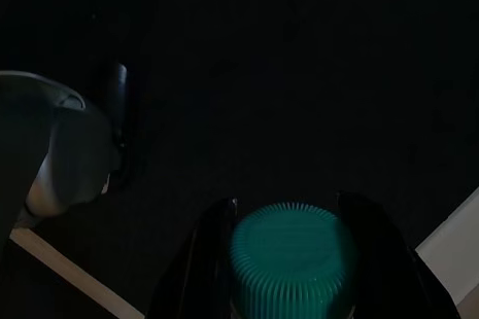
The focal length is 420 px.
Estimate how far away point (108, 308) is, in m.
0.69
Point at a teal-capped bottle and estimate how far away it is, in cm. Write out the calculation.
Pixel: (293, 251)
Edge pixels: (232, 294), (353, 294)
Span in the image = 353 - 232 = 121 px
Actual span ≈ 2.4 cm
Depth = focal length · actual span / span in the image = 420 · 2.4 / 121 = 8.3 cm
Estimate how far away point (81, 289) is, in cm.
67.8
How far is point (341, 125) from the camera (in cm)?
66.3
